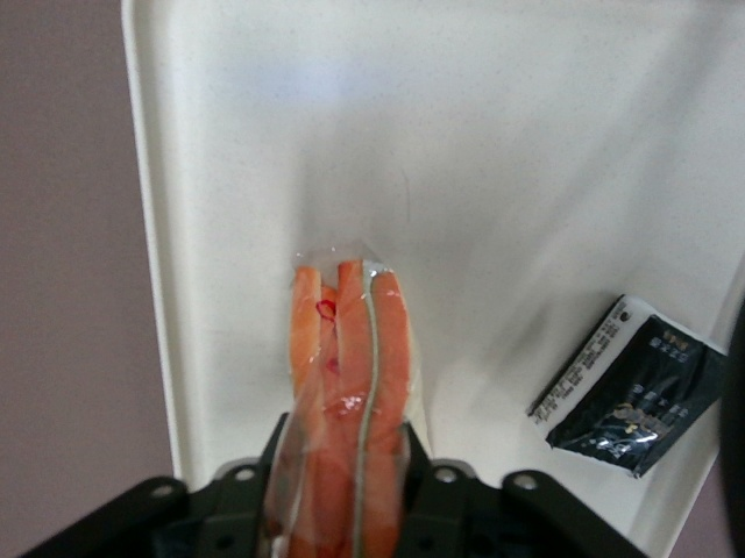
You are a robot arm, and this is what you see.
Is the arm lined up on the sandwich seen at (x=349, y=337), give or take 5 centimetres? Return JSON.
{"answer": true}
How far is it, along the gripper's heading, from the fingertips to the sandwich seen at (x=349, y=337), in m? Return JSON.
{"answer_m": 0.014}
